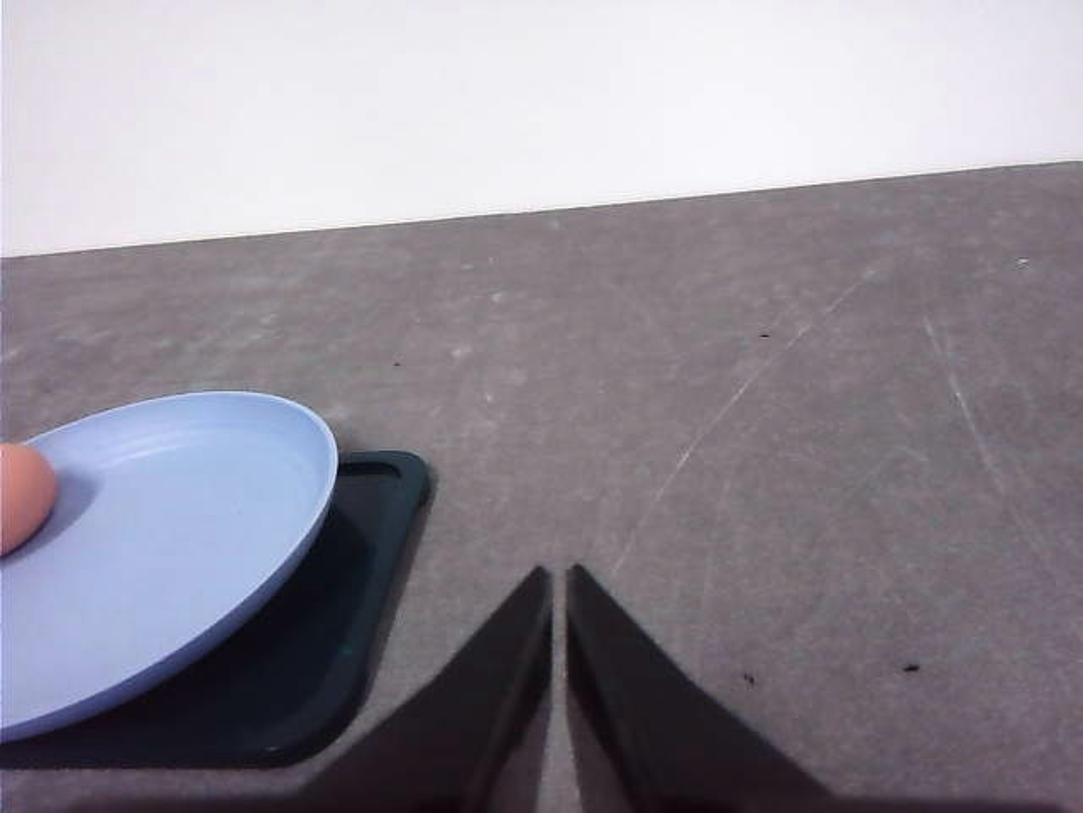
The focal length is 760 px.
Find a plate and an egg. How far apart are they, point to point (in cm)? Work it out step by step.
Plate: at (193, 498), depth ≈ 35.2 cm
Egg: at (27, 481), depth ≈ 33.3 cm
Gap across the image ≈ 6.4 cm
Depth gap = 35.2 − 33.3 = 1.9 cm
Distance = √(gap across the image² + depth gap²) = √(6.4² + 1.9²) = 6.7 cm
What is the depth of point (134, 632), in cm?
28.8
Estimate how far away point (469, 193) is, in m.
0.696
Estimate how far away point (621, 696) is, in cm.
8.2
